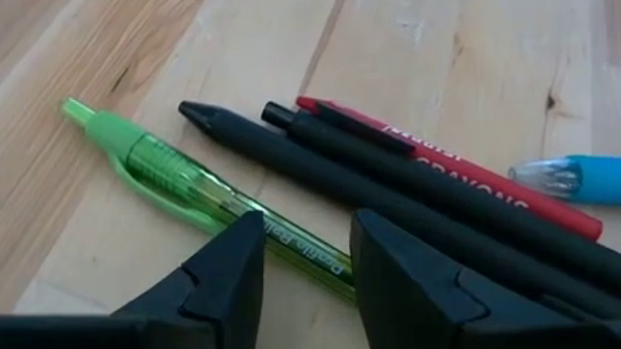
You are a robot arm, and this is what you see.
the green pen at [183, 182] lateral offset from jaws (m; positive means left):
0.03
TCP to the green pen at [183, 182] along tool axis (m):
0.01
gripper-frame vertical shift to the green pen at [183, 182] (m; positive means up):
0.01
